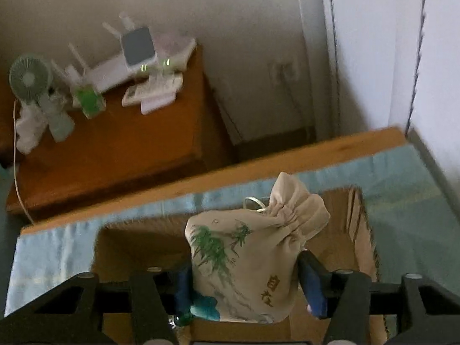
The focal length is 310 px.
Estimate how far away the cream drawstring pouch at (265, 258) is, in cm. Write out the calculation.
Physical span ≈ 4.9 cm
Endpoints: (241, 209), (291, 311)
Apparent span = √((291 − 241)² + (311 − 209)²) = 114 px
Depth = focal length × physical span ÷ apparent span = 310 × 4.9 ÷ 114 = 13.3 cm
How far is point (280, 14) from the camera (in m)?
0.717
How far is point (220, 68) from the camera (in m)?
0.818
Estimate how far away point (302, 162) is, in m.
0.343
